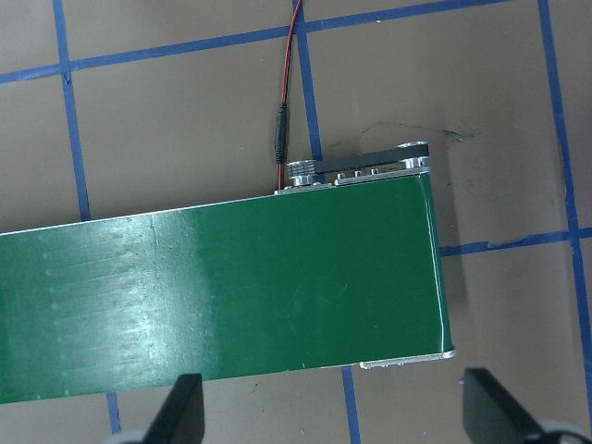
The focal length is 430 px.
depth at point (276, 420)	44 cm
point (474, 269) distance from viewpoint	42 cm
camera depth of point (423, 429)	43 cm
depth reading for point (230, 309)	37 cm
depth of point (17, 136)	44 cm
